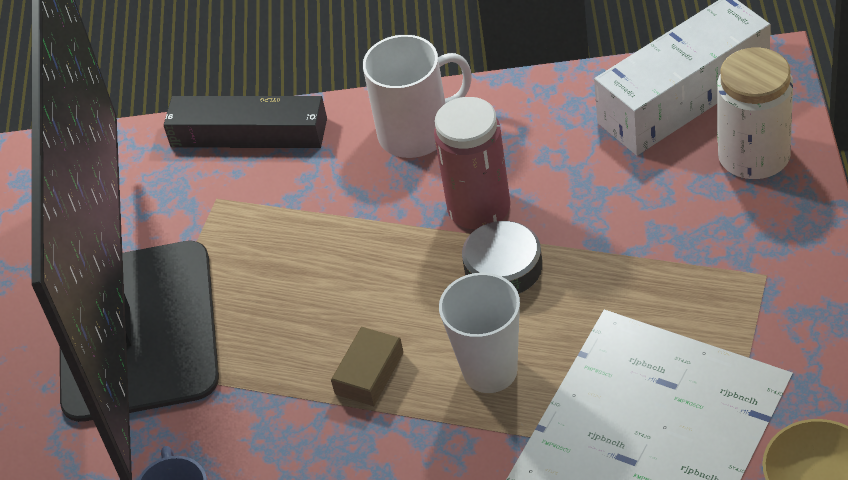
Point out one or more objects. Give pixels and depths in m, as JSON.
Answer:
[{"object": "jar", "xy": [472, 162], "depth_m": 1.970}, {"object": "mug", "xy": [409, 103], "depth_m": 2.076}]

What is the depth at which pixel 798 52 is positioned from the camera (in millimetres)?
2175

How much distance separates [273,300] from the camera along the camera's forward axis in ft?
6.661

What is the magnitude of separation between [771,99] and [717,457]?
0.394 meters

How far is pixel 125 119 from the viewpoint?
2243mm

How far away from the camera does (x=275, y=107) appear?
216.8 centimetres

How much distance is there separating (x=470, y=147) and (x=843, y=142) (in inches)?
57.78

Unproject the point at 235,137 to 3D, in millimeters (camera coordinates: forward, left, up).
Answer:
(2174, 221, 120)

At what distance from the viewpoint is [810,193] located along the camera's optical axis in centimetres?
203.4

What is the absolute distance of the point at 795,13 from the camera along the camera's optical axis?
3.508 meters

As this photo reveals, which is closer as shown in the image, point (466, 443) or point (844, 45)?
point (466, 443)

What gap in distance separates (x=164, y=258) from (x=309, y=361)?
22.7 centimetres

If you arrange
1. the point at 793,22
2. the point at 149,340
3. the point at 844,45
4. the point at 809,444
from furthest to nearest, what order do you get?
the point at 793,22 → the point at 844,45 → the point at 149,340 → the point at 809,444

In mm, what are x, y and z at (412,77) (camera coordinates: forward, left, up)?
(2158, 13, 189)

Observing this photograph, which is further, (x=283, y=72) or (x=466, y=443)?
(x=283, y=72)

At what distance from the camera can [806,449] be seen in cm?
181.6

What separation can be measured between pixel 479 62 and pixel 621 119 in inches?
57.67

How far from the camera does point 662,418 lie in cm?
186.7
